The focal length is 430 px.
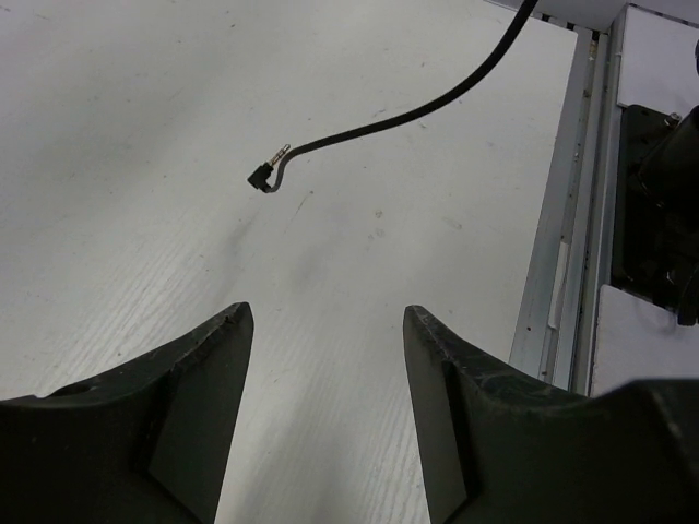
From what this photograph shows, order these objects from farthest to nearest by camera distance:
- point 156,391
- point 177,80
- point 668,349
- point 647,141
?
point 647,141 → point 177,80 → point 668,349 → point 156,391

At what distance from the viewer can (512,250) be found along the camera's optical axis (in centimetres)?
29.2

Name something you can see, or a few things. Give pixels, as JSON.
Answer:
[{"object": "plug", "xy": [261, 177]}]

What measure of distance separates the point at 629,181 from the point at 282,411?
1.020ft

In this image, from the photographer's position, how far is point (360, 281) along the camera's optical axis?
0.265 m

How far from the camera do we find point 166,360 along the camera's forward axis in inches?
3.67

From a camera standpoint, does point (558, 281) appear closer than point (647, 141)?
Yes

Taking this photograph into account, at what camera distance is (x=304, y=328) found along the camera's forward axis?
0.244 m

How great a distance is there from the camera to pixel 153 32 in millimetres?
364

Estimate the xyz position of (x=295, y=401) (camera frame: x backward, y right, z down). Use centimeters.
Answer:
(-22.3, -2.4, 7.0)

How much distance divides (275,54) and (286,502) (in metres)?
0.342

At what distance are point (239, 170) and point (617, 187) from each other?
0.948ft

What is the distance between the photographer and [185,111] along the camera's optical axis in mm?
320

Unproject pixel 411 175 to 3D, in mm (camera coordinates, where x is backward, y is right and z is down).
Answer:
(-316, 51, -67)

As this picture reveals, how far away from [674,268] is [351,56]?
304 millimetres

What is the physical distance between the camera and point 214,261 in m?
0.259

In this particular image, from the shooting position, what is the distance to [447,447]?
3.35 inches

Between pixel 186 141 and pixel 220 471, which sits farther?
pixel 186 141
